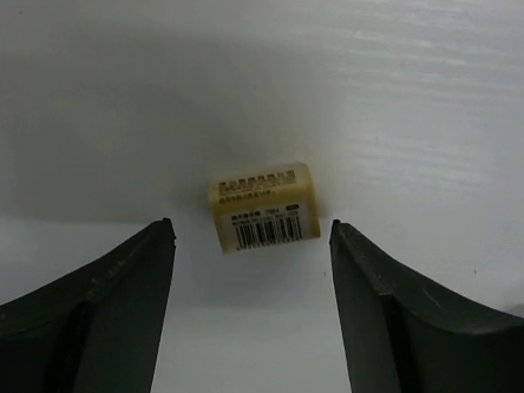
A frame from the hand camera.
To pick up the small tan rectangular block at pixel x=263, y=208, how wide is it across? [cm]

about 3.2 centimetres

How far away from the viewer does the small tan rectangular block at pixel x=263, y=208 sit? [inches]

about 5.6 inches

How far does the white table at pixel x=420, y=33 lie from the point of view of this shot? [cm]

about 13.1 centimetres

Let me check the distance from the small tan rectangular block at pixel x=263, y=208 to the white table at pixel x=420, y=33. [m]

about 0.068 metres

